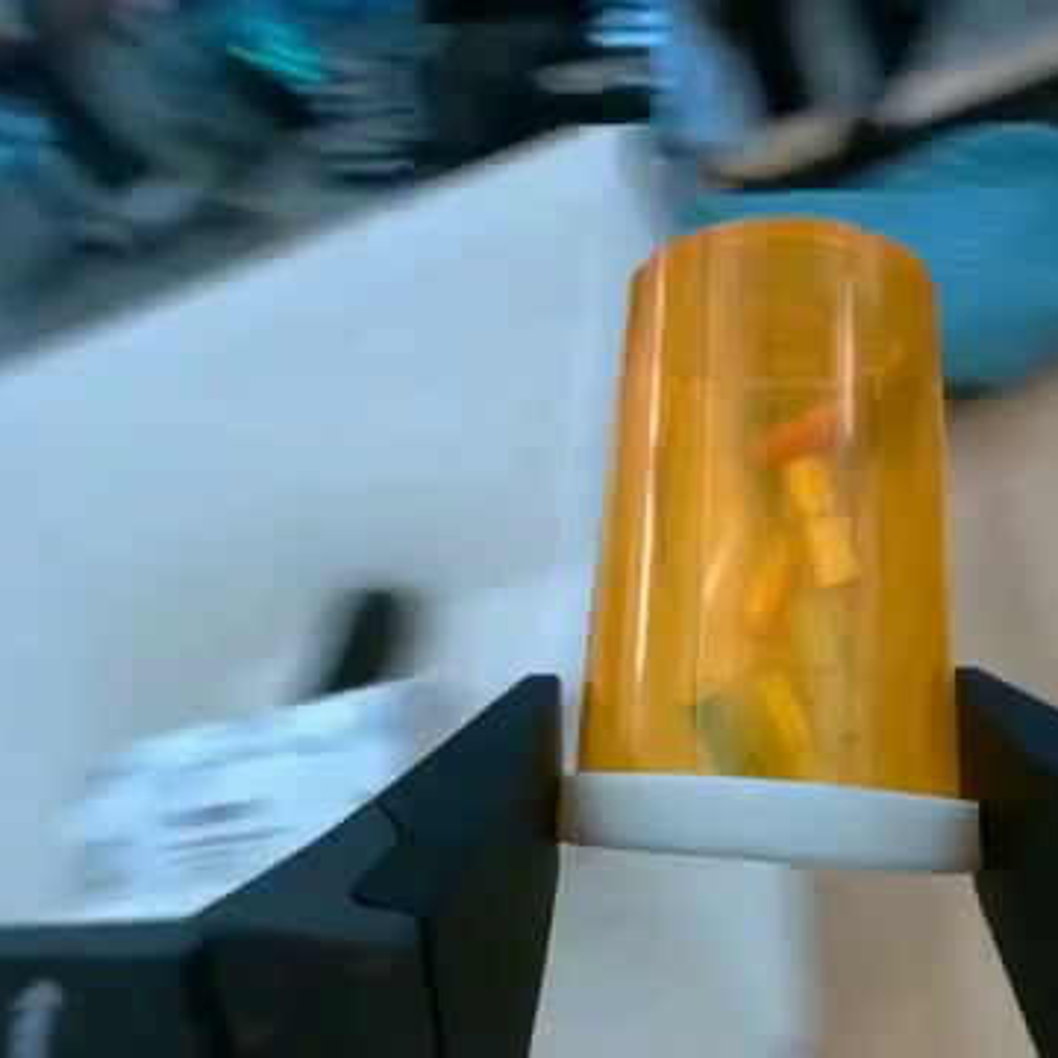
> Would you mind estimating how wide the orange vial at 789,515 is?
38 mm
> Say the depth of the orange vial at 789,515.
98 mm
